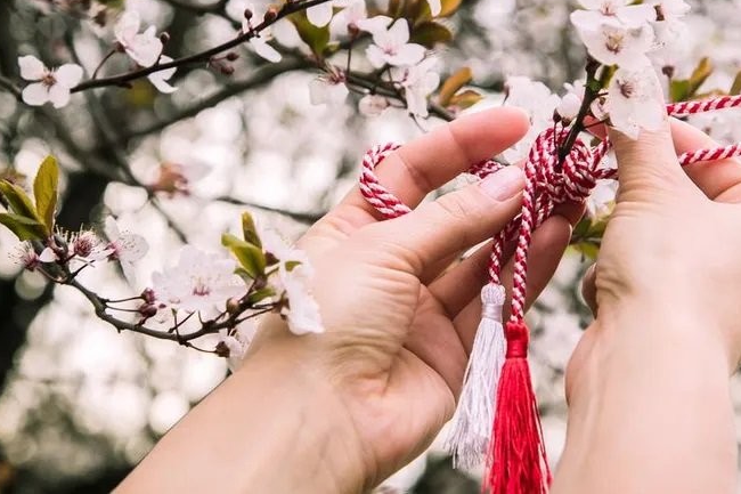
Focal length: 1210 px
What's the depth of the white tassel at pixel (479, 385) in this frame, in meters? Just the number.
0.450
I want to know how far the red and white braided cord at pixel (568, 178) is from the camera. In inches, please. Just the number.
18.8
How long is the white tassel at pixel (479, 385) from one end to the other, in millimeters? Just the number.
69
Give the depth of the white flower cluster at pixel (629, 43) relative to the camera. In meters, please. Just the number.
0.404
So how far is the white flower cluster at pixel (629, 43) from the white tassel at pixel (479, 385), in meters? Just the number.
0.138
